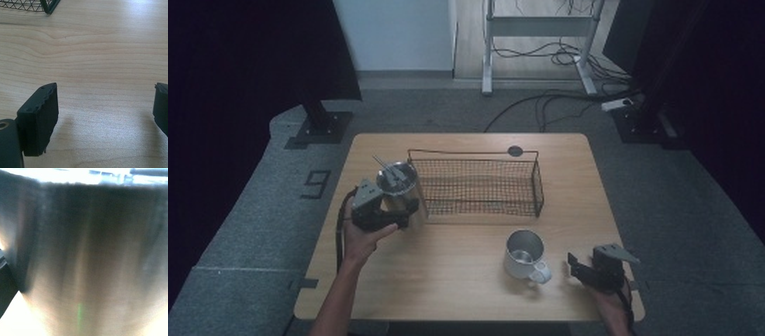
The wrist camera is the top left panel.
(1) How far back from the lens is the point at <38, 24>?
(A) 100 mm (B) 187 mm
Solution: B
(2) Looking at this photo, what's the depth of the point at <50, 98>?
(A) 225 mm (B) 135 mm (C) 375 mm (D) 81 mm
Solution: D
(3) I'm trying to tell which is farther from the camera, the point at <92, 82> or the point at <85, 31>.
(A) the point at <85, 31> (B) the point at <92, 82>
Solution: A
(4) How much distance separates the camera from the point at <132, 124>?
(A) 107 mm (B) 39 mm (C) 65 mm (D) 24 mm
Solution: A
(5) What's the range from the camera to the point at <110, 116>?
(A) 227 mm (B) 112 mm
Solution: B
(6) I want to know how far the point at <130, 120> is from the camera.
(A) 70 mm (B) 170 mm (C) 109 mm
Solution: C
